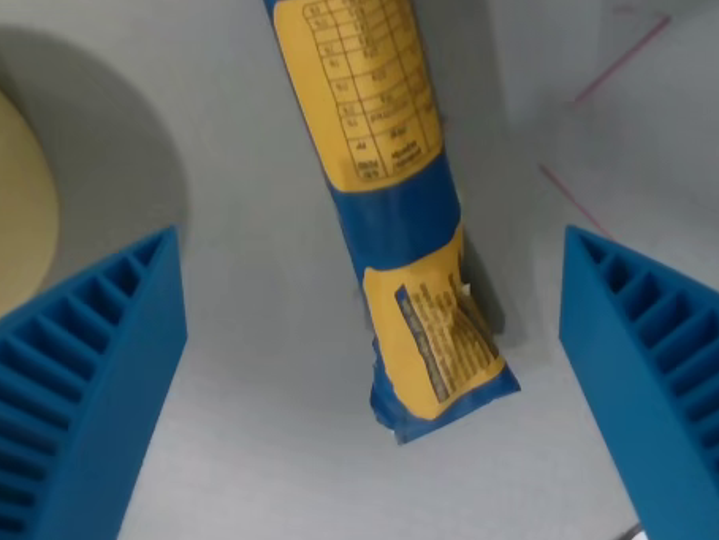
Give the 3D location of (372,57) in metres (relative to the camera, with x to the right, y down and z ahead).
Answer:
(0.003, -0.049, 0.217)

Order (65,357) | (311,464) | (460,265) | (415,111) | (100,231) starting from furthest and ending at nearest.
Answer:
(311,464), (100,231), (460,265), (415,111), (65,357)

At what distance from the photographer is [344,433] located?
0.302 m

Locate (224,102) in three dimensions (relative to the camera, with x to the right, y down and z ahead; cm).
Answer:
(-3.6, -4.5, 25.7)

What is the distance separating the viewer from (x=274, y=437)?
30.4 centimetres

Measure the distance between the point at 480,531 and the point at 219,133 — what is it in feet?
0.510

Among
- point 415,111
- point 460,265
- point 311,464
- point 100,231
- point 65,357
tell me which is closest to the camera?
point 65,357

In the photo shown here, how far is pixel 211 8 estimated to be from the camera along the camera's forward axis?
0.247 m

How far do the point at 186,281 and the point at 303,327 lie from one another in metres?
0.037

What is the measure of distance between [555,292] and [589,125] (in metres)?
0.051

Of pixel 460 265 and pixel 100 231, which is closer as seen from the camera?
pixel 460 265

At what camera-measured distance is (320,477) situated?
0.309 meters

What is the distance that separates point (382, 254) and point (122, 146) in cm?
8.1

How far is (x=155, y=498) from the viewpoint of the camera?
315 millimetres

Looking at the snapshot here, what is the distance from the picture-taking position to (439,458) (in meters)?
0.305

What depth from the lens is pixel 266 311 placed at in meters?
0.284

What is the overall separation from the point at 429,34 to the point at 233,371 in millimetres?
118

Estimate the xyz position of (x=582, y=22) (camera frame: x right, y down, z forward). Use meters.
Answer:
(0.057, -0.064, 0.245)

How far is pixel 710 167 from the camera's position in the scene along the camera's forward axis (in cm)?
26.0

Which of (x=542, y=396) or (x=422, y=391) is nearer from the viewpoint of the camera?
(x=422, y=391)

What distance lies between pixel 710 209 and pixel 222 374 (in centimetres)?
15.0

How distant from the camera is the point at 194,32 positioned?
0.250 metres

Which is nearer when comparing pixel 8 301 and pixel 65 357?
pixel 65 357
